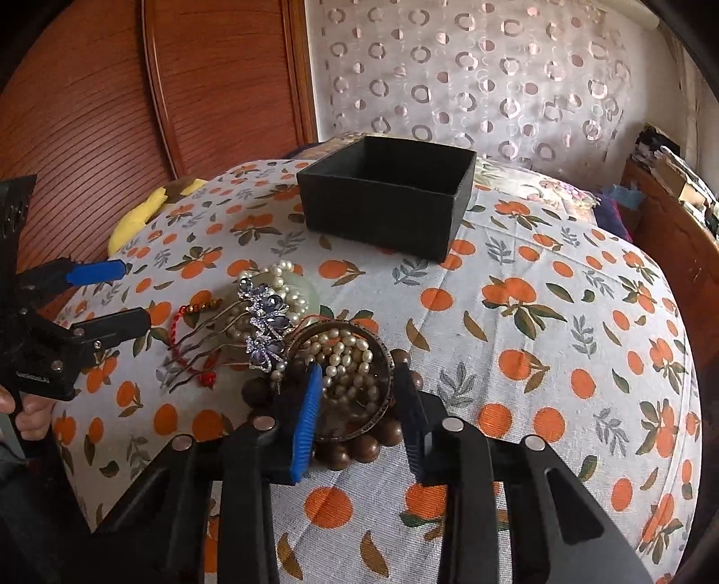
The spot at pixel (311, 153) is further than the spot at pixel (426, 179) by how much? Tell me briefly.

by 82.0 centimeters

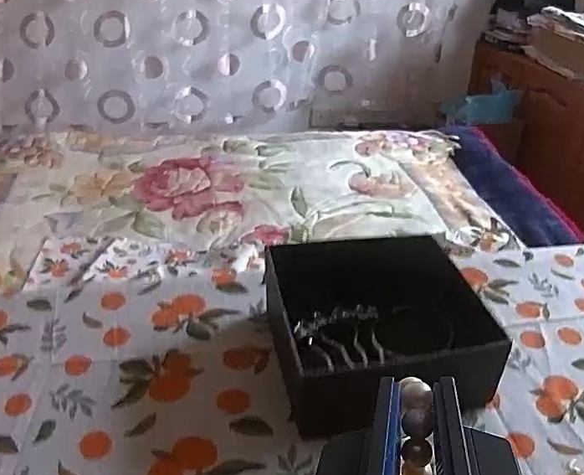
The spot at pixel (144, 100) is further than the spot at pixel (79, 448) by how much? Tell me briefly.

by 177.5 centimeters

